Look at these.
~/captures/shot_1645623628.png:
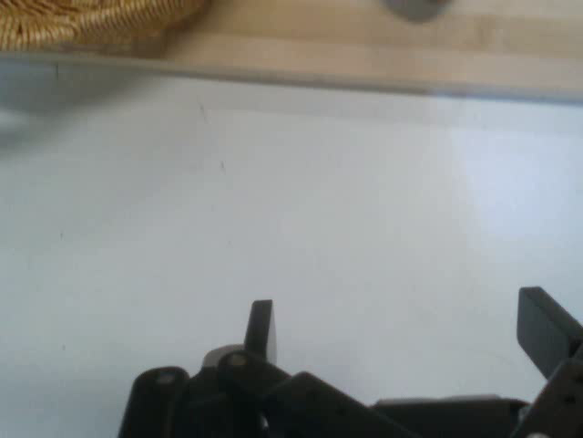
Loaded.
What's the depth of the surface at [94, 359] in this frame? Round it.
approximately 33 centimeters
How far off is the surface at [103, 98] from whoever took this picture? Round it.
approximately 35 centimeters
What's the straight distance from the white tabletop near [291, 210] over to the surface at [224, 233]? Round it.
approximately 4 centimeters
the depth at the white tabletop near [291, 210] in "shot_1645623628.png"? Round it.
approximately 34 centimeters
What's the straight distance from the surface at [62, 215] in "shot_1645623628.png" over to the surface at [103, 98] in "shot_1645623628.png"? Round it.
approximately 8 centimeters
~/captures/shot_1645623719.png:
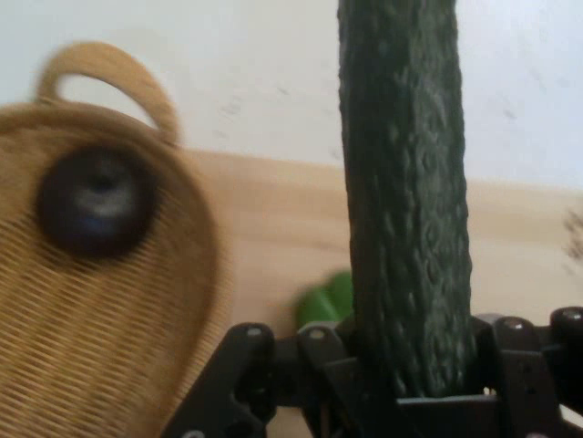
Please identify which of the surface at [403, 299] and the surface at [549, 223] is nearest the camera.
the surface at [403, 299]
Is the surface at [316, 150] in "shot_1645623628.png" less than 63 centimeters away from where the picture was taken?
yes
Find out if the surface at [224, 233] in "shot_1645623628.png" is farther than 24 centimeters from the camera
yes
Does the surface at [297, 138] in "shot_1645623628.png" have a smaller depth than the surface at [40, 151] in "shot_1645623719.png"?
yes
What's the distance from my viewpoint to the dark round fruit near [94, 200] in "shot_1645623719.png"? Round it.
approximately 37 centimeters
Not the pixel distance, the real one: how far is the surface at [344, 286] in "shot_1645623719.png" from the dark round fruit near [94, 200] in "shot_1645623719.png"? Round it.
approximately 17 centimeters
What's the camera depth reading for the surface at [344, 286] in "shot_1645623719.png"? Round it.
approximately 35 centimeters
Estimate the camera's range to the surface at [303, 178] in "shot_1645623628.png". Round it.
approximately 34 centimeters
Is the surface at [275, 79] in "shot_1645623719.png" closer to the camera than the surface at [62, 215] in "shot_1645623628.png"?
no
